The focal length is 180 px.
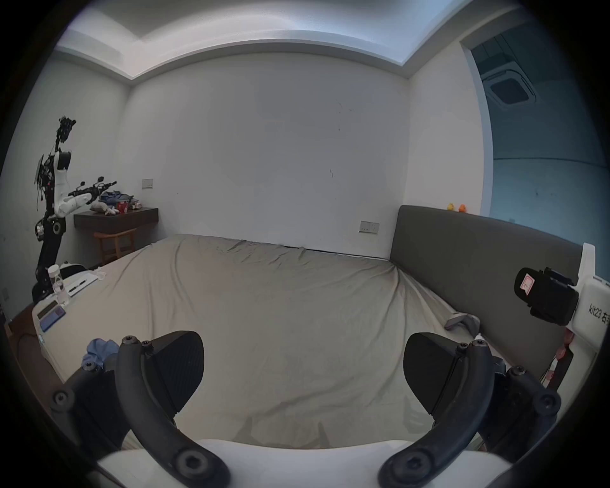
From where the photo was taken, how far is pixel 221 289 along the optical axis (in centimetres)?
72.0

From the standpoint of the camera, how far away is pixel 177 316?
49.3cm

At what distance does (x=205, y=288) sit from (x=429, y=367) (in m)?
0.83

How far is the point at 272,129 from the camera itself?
1.26 metres

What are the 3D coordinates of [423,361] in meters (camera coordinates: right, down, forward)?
(0.056, 0.055, 0.062)

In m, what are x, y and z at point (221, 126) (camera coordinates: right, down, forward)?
(-0.719, -1.012, 1.224)

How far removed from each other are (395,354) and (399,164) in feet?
4.87

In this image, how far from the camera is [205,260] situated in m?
0.98

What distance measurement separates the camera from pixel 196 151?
1.27 m

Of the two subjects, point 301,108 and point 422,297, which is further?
point 301,108

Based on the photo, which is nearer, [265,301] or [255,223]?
[265,301]

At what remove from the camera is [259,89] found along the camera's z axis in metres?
1.15

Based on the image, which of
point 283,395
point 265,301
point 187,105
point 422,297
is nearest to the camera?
point 283,395

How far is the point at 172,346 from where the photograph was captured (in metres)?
0.06

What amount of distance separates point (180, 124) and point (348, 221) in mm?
1818

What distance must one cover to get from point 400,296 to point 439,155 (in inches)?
39.14

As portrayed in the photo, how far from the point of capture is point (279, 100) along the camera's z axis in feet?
3.91

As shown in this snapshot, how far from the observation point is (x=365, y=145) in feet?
4.31

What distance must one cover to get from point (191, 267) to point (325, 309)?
28.85 inches

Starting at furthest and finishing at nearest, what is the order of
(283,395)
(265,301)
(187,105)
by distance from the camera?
(187,105)
(265,301)
(283,395)

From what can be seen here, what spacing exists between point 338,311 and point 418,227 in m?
0.88

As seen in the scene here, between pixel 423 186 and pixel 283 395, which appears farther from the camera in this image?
pixel 423 186

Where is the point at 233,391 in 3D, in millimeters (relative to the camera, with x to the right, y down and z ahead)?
(-166, 339, 304)
